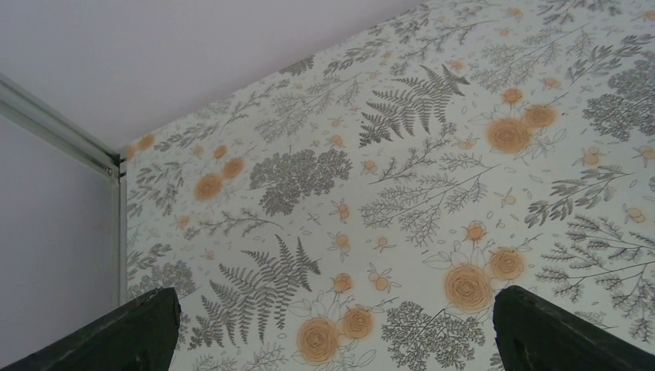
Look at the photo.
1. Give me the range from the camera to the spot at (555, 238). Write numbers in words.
Twelve inches.
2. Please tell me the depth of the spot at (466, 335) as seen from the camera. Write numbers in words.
Eleven inches.
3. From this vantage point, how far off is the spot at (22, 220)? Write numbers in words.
Fourteen inches.
